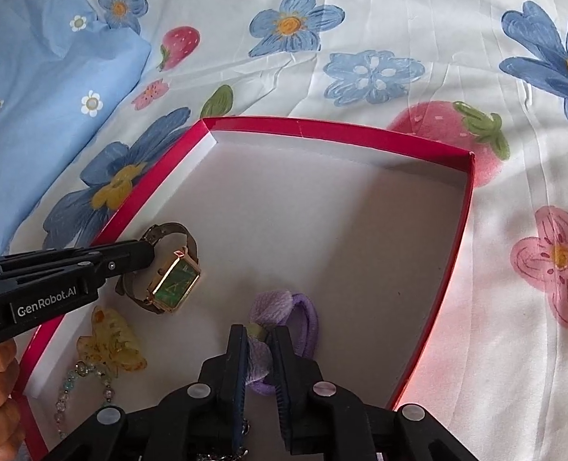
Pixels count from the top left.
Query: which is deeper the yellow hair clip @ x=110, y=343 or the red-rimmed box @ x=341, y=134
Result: The red-rimmed box.
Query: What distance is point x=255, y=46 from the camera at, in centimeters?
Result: 37.7 centimeters.
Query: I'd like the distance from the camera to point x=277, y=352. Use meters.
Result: 0.098 meters.
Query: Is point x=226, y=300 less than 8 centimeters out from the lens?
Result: No.
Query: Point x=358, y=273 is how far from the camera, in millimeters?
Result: 143 millimeters.
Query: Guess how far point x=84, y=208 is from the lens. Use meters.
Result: 0.298 meters.
